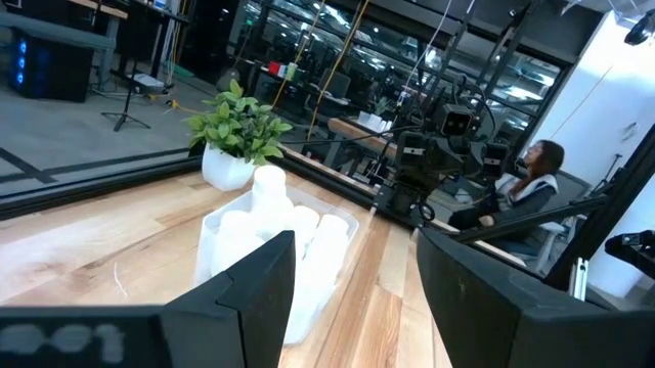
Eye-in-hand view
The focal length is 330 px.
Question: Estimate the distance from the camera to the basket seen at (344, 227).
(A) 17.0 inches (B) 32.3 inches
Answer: (A)

